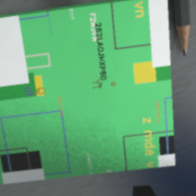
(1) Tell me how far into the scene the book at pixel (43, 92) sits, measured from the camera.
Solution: 0.231 m.
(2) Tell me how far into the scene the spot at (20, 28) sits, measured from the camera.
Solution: 0.214 m.
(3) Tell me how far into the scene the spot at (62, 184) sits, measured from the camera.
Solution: 0.274 m.
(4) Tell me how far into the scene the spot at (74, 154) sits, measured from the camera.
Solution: 0.251 m.
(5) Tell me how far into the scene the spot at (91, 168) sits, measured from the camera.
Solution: 0.256 m.
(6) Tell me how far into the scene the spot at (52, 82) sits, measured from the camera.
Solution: 0.230 m.
